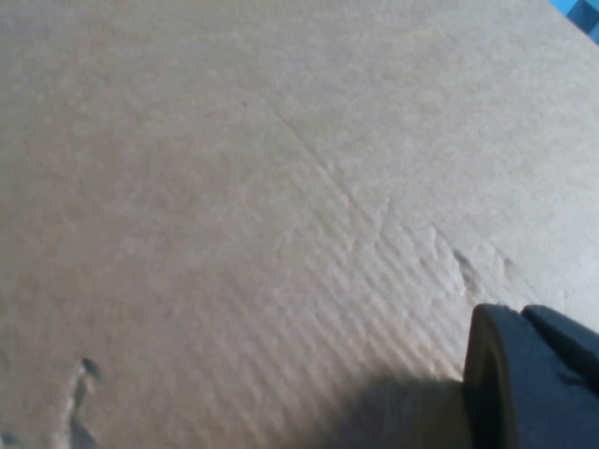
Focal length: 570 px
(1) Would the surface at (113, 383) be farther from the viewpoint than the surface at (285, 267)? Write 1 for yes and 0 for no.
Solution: 0
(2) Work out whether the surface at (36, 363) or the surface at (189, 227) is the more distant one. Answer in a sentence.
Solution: The surface at (189, 227) is farther.
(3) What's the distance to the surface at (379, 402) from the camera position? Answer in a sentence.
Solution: It's 4.6 inches away.
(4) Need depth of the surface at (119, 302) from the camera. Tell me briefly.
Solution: Around 4.4 inches.
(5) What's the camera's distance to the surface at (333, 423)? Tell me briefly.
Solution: Approximately 4.3 inches.
